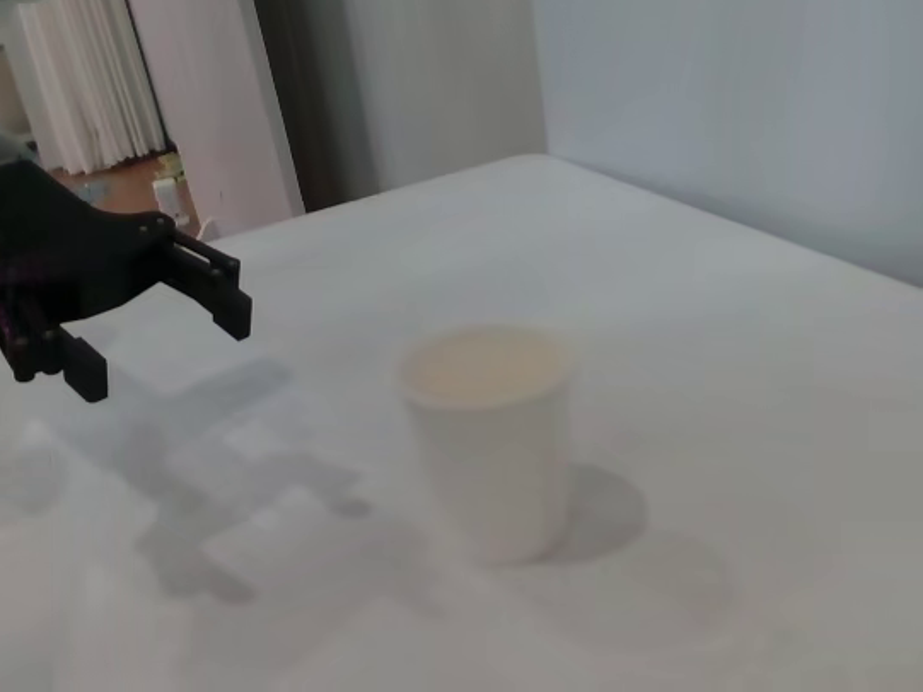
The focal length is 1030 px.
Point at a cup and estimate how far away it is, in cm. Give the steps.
Location: (488, 438)
Opposite edges: (481, 327), (492, 563)
Span in pixels = √((492 − 481)² + (563 − 327)²) = 236 px
Real span ≈ 9.8 cm
Distance from the camera = focal length × real span / span in pixels = 1030 × 9.8 / 236 = 42.8 cm
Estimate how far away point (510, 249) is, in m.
0.757
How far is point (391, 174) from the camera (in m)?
1.626
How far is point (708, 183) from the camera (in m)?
0.735
